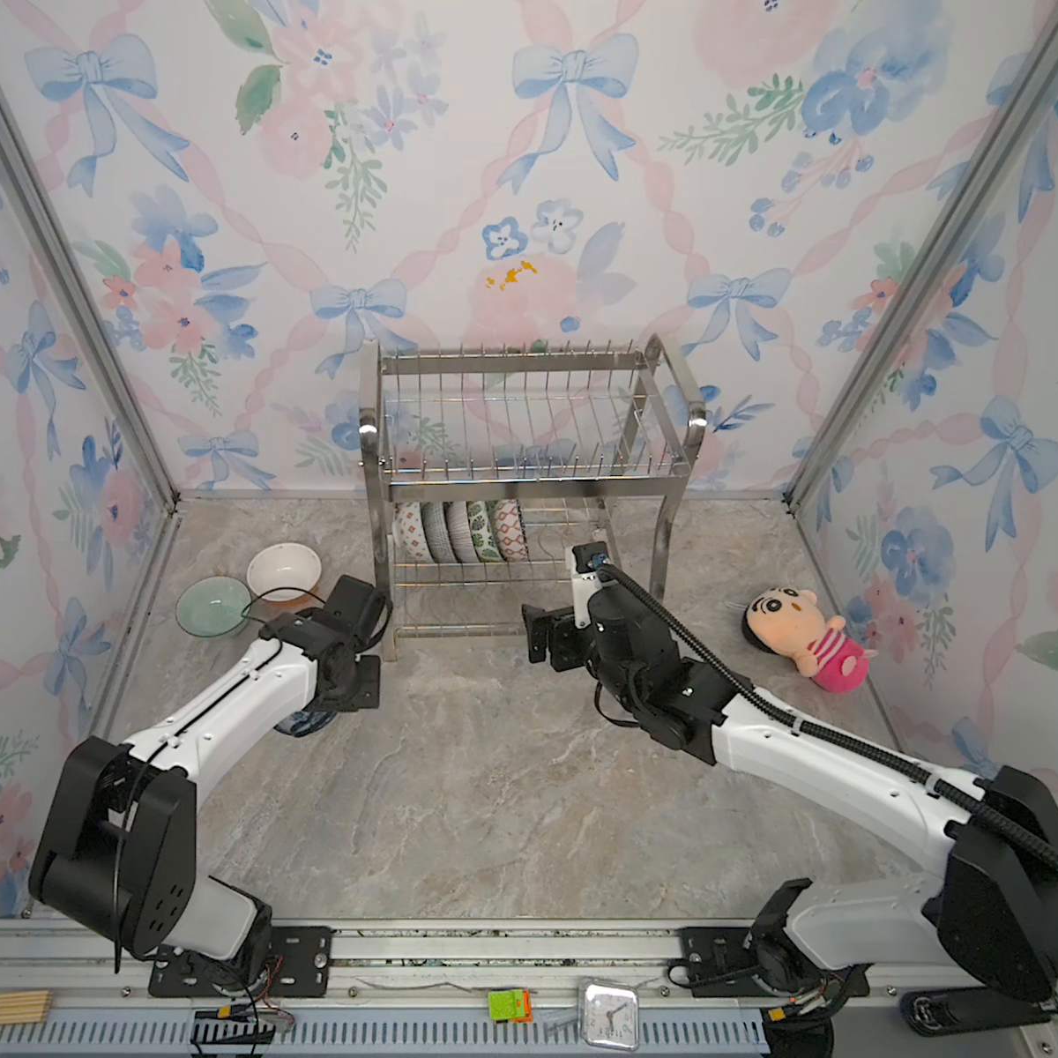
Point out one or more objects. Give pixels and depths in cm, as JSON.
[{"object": "blue mesh pattern bowl", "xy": [510, 531], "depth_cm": 102.4}, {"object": "pale green bowl", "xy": [210, 603], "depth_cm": 102.8}, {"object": "pink purple glass bowl", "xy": [462, 540], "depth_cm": 102.3}]
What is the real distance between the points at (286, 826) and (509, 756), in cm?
31.0
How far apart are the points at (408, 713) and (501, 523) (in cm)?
32.4
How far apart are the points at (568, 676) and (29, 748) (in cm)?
74.4
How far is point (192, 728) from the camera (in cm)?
49.2
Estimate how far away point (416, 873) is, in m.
0.818
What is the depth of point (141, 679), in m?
0.996
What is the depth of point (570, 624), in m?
0.728
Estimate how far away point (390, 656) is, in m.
1.003
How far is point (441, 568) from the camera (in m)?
1.078
